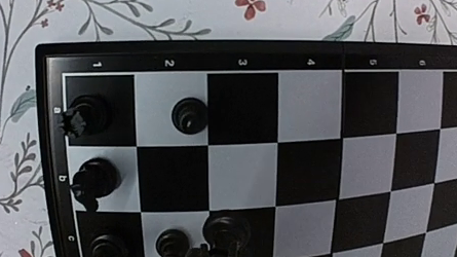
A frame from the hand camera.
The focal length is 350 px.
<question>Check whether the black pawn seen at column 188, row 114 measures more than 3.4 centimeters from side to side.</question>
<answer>No</answer>
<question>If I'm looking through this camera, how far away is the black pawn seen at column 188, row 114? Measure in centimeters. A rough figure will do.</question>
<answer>About 14 centimeters</answer>
